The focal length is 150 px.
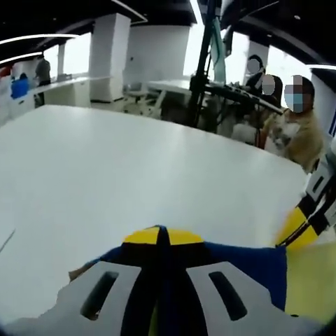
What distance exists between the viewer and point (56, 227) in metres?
0.128

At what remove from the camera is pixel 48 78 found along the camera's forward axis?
2.349 metres

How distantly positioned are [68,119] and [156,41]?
4511mm

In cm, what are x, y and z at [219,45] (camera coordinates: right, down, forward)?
(17.5, -39.3, 33.8)

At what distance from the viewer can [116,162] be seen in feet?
0.808

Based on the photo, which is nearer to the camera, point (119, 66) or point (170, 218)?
point (170, 218)

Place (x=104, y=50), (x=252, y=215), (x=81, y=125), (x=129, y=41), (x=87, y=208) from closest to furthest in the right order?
(x=87, y=208) → (x=252, y=215) → (x=81, y=125) → (x=104, y=50) → (x=129, y=41)

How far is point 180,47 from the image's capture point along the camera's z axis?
3200mm

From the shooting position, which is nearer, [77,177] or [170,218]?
[170,218]

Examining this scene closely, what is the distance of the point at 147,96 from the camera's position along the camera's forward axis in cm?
209.2

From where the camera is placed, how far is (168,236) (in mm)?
96

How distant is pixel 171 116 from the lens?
6.562ft

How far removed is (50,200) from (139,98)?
9.923ft

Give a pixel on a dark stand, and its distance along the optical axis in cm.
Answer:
[201,70], 47.9 cm

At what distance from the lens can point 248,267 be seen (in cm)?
11.1

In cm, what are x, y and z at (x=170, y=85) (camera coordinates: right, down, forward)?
(3.8, -100.4, 162.4)

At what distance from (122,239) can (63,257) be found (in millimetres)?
71

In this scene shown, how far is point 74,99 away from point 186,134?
2.547 metres
